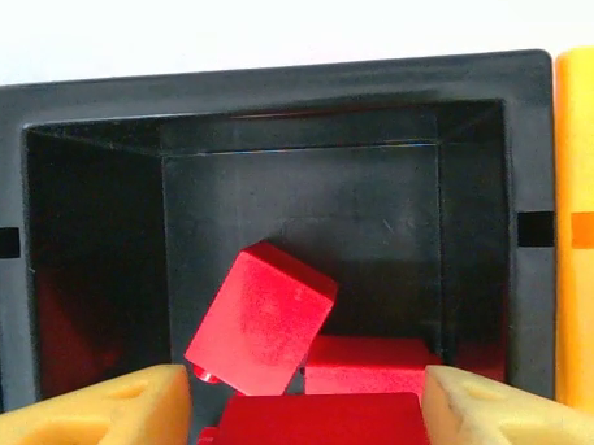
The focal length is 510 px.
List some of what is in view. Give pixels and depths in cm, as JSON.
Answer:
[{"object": "tilted red lego", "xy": [263, 314], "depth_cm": 15.2}]

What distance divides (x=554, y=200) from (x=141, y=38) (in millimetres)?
152

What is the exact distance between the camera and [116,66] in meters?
0.188

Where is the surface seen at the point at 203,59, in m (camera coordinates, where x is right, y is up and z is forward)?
(-0.034, 0.059, 0.183)

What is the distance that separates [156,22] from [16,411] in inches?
5.92

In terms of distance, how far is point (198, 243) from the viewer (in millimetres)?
185

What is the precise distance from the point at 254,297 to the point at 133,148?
59mm

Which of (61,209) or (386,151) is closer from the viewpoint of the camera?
(61,209)

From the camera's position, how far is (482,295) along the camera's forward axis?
12.1 cm

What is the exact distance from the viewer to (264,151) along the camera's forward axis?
18.0 cm

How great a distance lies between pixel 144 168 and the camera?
0.559ft

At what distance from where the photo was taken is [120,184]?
15.4cm

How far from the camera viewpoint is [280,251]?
18.0 cm

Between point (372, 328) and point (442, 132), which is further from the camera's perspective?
point (372, 328)

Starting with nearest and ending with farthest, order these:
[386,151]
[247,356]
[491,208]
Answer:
1. [491,208]
2. [247,356]
3. [386,151]

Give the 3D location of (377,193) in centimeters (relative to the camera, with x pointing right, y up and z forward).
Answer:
(2.8, 1.0, 17.6)

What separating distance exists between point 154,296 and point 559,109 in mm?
135

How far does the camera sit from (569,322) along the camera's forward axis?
99mm
